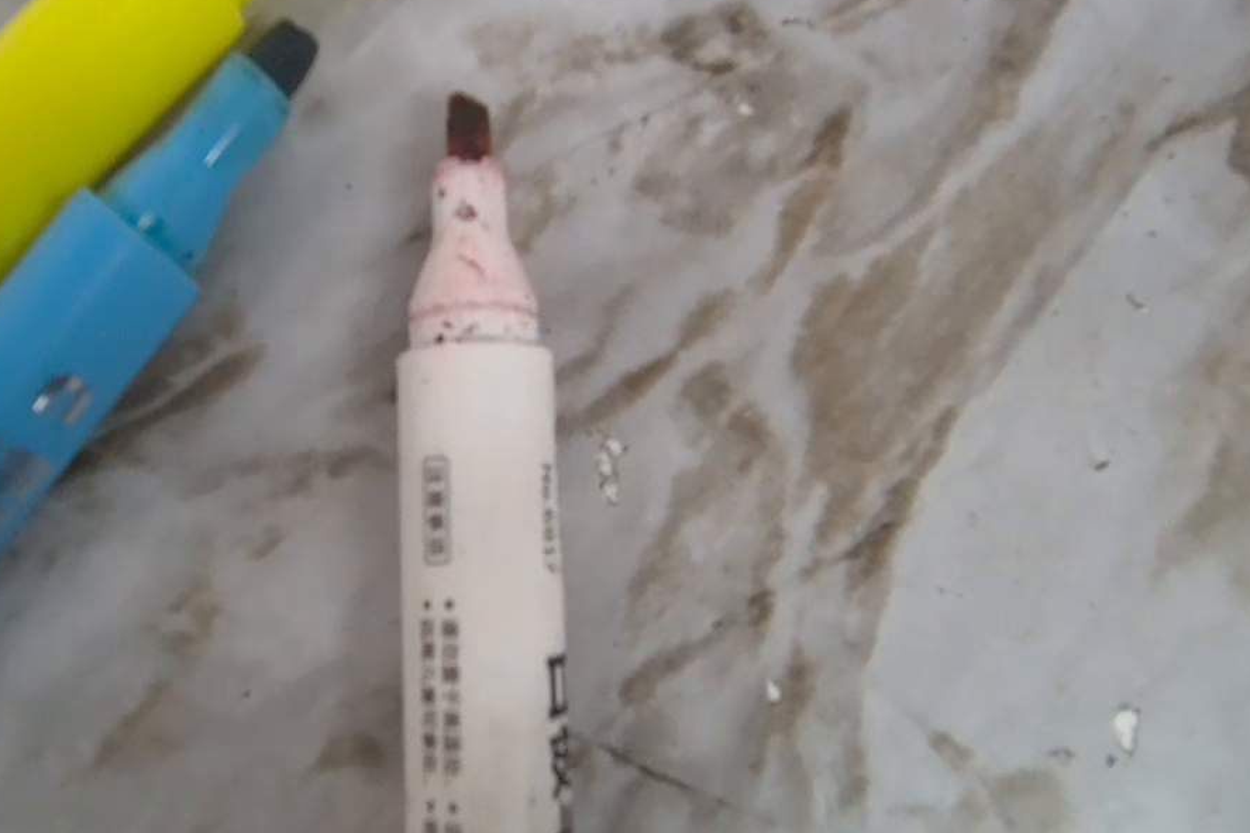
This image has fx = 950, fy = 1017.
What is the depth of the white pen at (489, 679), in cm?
8.9
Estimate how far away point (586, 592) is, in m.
0.100
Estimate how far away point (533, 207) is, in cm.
10.3
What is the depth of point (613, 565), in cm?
10.0
